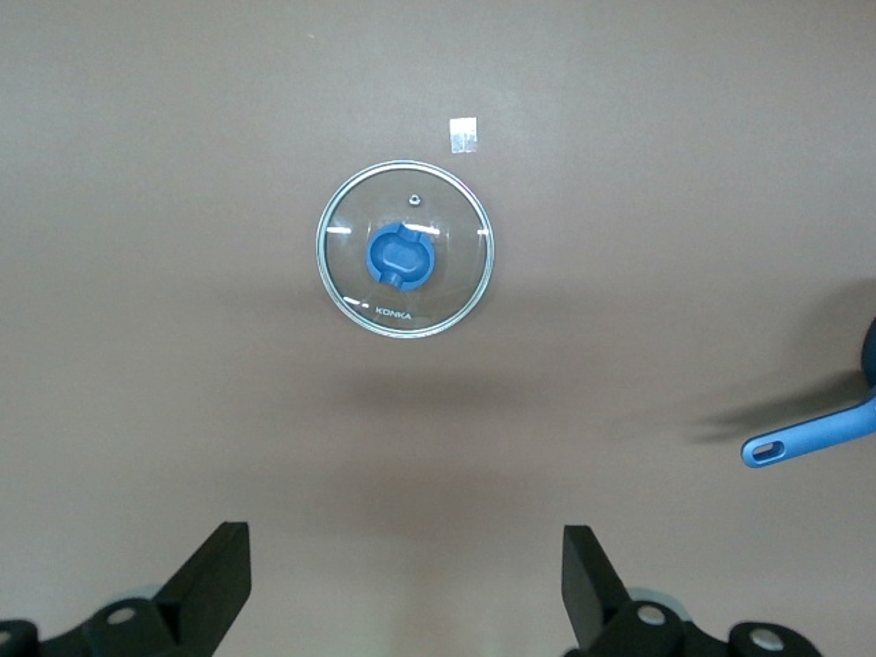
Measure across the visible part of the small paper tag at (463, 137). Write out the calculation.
Physical size ≈ 3.0 cm
Edges: (463, 118), (463, 152)
Size in the image = 152 − 118 = 34 px
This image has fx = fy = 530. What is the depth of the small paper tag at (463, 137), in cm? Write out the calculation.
Depth = focal length × physical size / size in the image = 530 × 3.0 / 34 = 46.8 cm
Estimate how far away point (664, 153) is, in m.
0.490
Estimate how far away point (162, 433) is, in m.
0.565
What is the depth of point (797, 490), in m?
0.582
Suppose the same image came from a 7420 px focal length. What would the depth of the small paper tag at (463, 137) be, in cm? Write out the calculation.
Depth = focal length × physical size / size in the image = 7420 × 3.0 / 34 = 654.7 cm
